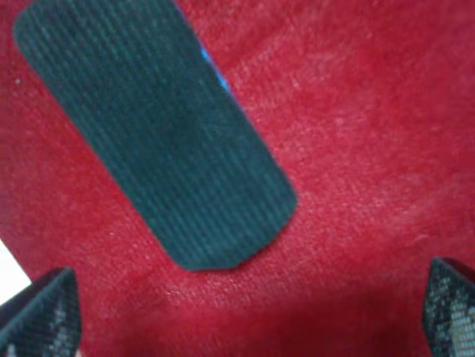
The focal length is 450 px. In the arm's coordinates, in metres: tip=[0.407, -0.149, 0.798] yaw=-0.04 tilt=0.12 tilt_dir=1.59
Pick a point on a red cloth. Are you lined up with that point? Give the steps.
Red cloth: pixel (355, 89)
Going straight down, the gripper lands at: (248, 229)
Error right in the picture ≈ 0.043 m
Error up in the picture ≈ 0.048 m
Picture right, in the arm's axes = (cos(yaw), sin(yaw)) = (cos(-0.04), sin(-0.04)) = (0.999, -0.040)
Picture up, in the arm's axes = (-sin(yaw), cos(yaw)) = (0.040, 0.999)
Move = error right · picture right + error up · picture up = 0.043 · (0.999, -0.040) + 0.048 · (0.040, 0.999) = (0.045, 0.046) m
Goal = tip + move = (0.407, -0.149) + (0.045, 0.046) = (0.452, -0.103) m
Distance to move = √(0.045² + 0.046²) = 0.064 m
Lined up (within 0.02 m)? 0.064 ≥ 0.02, so no
